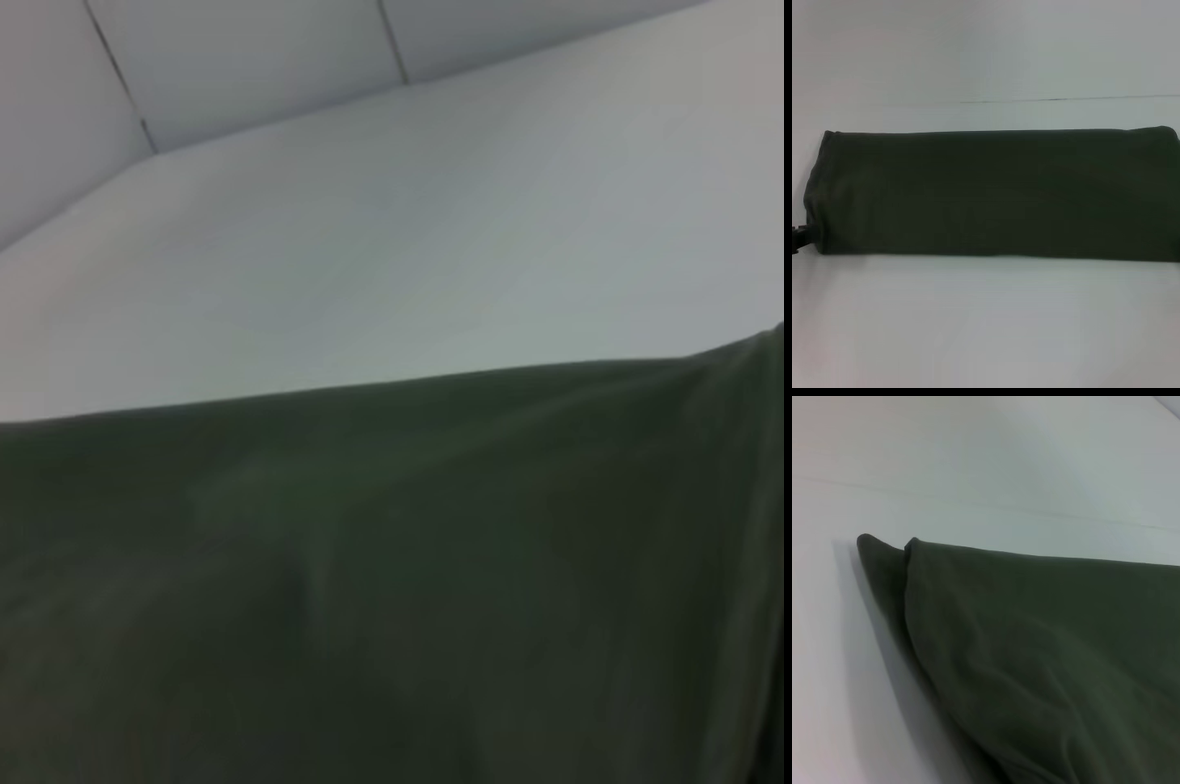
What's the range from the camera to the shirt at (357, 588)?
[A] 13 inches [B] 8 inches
A

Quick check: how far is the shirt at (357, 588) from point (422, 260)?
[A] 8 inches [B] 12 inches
B

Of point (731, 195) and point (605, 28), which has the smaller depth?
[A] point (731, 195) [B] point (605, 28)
A

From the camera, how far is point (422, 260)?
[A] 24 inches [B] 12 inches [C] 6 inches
A

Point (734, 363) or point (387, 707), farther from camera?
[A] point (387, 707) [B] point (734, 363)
B

